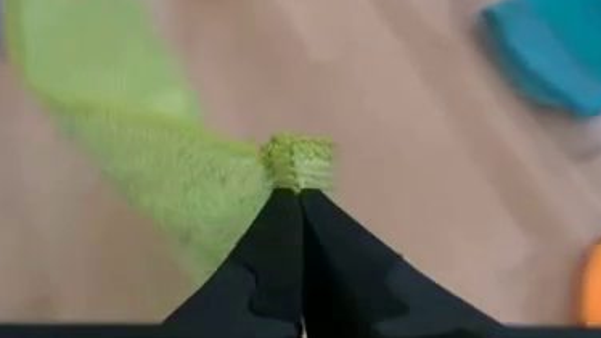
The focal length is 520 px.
Q1. Of the green towel @ x=298, y=161 and the surface at x=453, y=7, which has the smaller depth?
A1. the green towel @ x=298, y=161

Q2. Between the surface at x=278, y=116 and the green towel @ x=298, y=161, what's the distance? No need to be exact.
A2. 0.37 meters

Q3. From where the camera sits, does the surface at x=555, y=103 lie nearer than the surface at x=211, y=321? Write 1 for yes and 0 for no.
A3. 0

Q4. From where the camera is, is the surface at x=265, y=119 the more distant one compared to the surface at x=540, y=32? Write 1 for yes and 0 for no.
A4. 0

Q5. Please tell me the depth of the surface at x=42, y=123 as seen from the camera. No need to be exact.
A5. 0.42 meters

Q6. Can you tell how far the surface at x=278, y=116 is from the camera? No need to be exact.
A6. 0.48 meters

